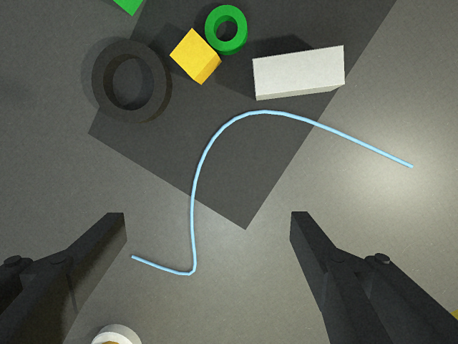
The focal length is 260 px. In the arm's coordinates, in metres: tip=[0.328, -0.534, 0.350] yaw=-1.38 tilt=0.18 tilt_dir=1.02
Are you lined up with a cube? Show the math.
Cube: at (195, 56)
Going straight down, the gripper lands at: (243, 159)
Gap right in the image ≈ -0.058 m
Gap up in the image ≈ 0.136 m
Image right, in the arm's axes = (cos(yaw), sin(yaw)) = (cos(-1.38), sin(-1.38)) = (0.190, -0.982)
Image up, in the arm's axes = (-sin(yaw), cos(yaw)) = (0.982, 0.190)
Move = gap right * image right + gap up * image up = -0.058 * (0.190, -0.982) + 0.136 * (0.982, 0.190) = (0.123, 0.083) m
Target = tip + move = (0.328, -0.534) + (0.123, 0.083) = (0.451, -0.451) m
Length of the move = sqrt(0.123^2 + 0.083^2) = 0.148 m
Lined up (within 0.02 m)? 0.148 >= 0.02, so no
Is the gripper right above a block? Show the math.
Block: at (299, 73)
Going straight down, the gripper lands at: (243, 159)
Gap right in the image ≈ 0.067 m
Gap up in the image ≈ 0.108 m
Image right, in the arm's axes = (cos(yaw), sin(yaw)) = (cos(-1.38), sin(-1.38)) = (0.190, -0.982)
Image up, in the arm's axes = (-sin(yaw), cos(yaw)) = (0.982, 0.190)
Move = gap right * image right + gap up * image up = 0.067 * (0.190, -0.982) + 0.108 * (0.982, 0.190) = (0.119, -0.045) m
Target = tip + move = (0.328, -0.534) + (0.119, -0.045) = (0.447, -0.579) m
Length of the move = sqrt(0.119^2 + (-0.045)^2) = 0.127 m
Lined up (within 0.02 m)? 0.127 >= 0.02, so no
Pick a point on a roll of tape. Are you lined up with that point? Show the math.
Roll of tape: at (222, 17)
Going straight down, the gripper lands at: (243, 159)
Gap right in the image ≈ -0.029 m
Gap up in the image ≈ 0.190 m
Image right, in the arm's axes = (cos(yaw), sin(yaw)) = (cos(-1.38), sin(-1.38)) = (0.190, -0.982)
Image up, in the arm's axes = (-sin(yaw), cos(yaw)) = (0.982, 0.190)
Move = gap right * image right + gap up * image up = -0.029 * (0.190, -0.982) + 0.190 * (0.982, 0.190) = (0.181, 0.065) m
Target = tip + move = (0.328, -0.534) + (0.181, 0.065) = (0.509, -0.469) m
Length of the move = sqrt(0.181^2 + 0.065^2) = 0.192 m
Lined up (within 0.02 m)? 0.192 >= 0.02, so no
